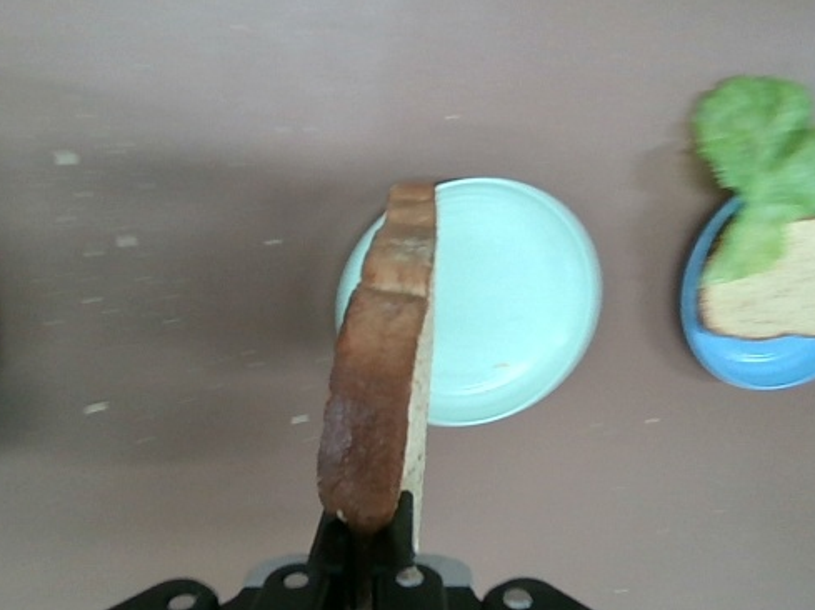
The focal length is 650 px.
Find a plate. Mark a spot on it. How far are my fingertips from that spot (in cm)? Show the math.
Where the fingertips would meet: at (368, 528), depth ~ 16.4 cm
Plate: at (515, 309), depth ~ 51.5 cm
Ahead = object depth - fingertip depth = 51.5 - 16.4 = 35.1 cm
Right of the fingertips ~ 9.6 cm
Down from the fingertips ~ -4.2 cm
Distance = sqrt(ahead**2 + right**2 + down**2) = sqrt(35.1**2 + 9.6**2 + (-4.2)**2) = 36.6 cm
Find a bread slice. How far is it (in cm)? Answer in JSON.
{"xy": [787, 300], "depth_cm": 53.5}
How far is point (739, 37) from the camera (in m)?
0.486
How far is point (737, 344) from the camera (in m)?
0.557
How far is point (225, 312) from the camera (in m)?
0.481
